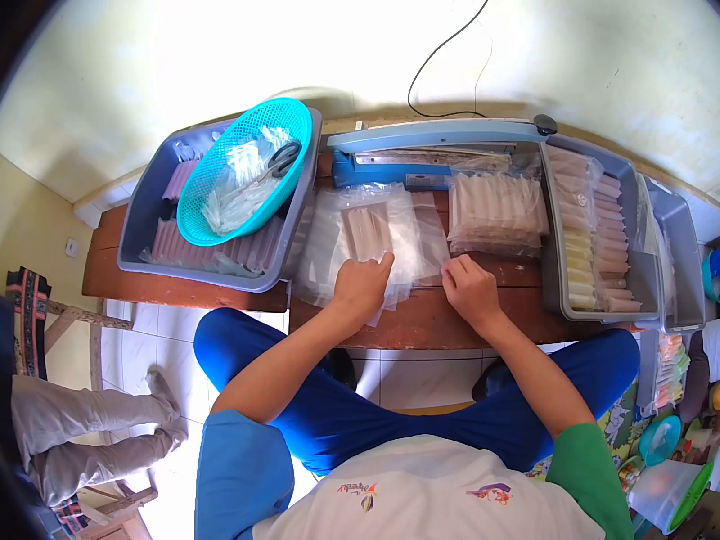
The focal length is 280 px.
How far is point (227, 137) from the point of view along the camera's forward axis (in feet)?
1.561

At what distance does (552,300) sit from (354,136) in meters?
0.495

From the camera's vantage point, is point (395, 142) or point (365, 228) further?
point (365, 228)

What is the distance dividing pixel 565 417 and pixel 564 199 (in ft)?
1.342

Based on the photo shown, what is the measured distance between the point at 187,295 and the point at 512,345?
2.255 ft

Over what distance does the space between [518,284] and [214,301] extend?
0.651 metres

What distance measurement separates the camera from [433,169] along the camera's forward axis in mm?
495

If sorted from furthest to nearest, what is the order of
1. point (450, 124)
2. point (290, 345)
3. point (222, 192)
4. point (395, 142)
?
point (222, 192) → point (395, 142) → point (450, 124) → point (290, 345)

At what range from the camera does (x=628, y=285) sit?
1.329 ft

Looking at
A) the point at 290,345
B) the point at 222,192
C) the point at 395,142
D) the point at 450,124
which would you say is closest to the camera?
the point at 290,345

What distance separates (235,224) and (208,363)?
244 mm

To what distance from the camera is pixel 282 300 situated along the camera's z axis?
1.779 feet

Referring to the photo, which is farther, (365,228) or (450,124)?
(365,228)

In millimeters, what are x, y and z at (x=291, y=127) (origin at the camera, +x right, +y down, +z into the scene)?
(-142, -285, 490)

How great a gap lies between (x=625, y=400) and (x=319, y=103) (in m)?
1.418

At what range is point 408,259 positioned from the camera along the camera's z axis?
51.3 cm

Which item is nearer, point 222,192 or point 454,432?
point 454,432

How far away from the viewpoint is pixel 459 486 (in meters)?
0.218

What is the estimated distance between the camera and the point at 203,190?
0.486 m

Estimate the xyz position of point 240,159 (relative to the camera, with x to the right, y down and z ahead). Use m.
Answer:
(-0.243, -0.221, 0.486)

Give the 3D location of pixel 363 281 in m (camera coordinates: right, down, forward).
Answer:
(0.004, 0.017, 0.403)

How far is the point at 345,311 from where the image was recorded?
37.2 centimetres

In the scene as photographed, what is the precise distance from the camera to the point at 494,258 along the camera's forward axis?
1.655ft
